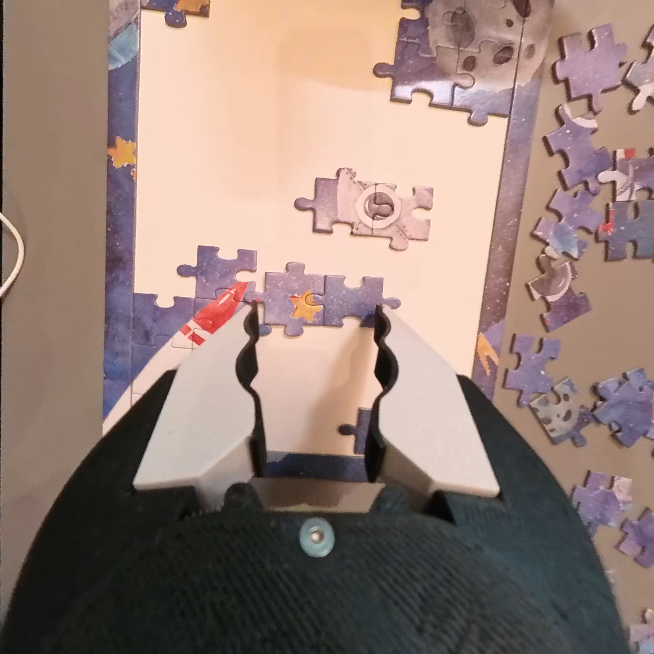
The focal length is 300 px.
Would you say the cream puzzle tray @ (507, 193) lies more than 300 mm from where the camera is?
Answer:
no
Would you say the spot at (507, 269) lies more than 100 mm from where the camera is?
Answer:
yes
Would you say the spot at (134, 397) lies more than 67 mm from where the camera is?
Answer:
yes
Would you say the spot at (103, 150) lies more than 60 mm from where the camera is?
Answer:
yes
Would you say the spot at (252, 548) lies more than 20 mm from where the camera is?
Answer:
yes
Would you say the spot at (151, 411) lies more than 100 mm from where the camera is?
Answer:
no
